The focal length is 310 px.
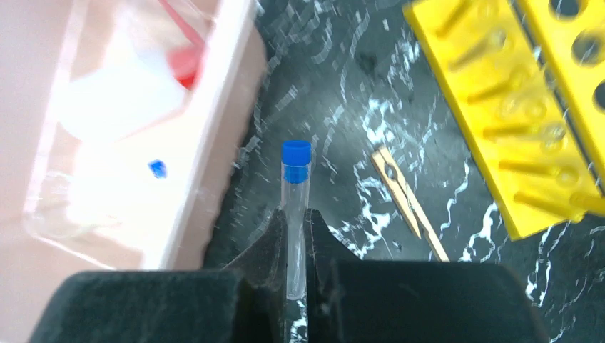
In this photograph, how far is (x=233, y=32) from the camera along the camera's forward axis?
16.2 centimetres

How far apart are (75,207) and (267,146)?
231 millimetres

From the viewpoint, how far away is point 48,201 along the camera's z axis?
0.32 m

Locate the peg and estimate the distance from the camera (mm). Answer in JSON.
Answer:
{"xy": [407, 204], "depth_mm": 295}

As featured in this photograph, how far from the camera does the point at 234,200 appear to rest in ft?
1.06

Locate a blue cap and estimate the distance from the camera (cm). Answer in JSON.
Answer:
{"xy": [296, 153], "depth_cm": 13.3}

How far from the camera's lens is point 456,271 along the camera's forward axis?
0.03m

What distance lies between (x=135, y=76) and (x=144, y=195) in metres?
0.13

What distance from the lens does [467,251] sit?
11.61 inches

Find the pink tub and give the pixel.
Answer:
(227, 122)

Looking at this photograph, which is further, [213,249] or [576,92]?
[213,249]

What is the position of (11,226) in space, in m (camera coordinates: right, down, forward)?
(-0.279, 0.050, 0.293)

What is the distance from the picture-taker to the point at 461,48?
0.874 ft

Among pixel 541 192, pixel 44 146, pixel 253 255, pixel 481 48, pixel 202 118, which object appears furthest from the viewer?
pixel 44 146

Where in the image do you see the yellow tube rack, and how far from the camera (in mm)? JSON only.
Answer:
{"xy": [542, 122], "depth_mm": 259}

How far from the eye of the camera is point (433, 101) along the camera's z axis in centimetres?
28.8

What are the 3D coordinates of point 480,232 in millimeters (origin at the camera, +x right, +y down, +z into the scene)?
(169, 55, 292)

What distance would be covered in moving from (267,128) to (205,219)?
0.11 m

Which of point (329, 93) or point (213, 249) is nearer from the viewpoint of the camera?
point (329, 93)

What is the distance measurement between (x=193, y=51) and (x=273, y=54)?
7.6cm

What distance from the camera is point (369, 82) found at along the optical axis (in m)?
0.29
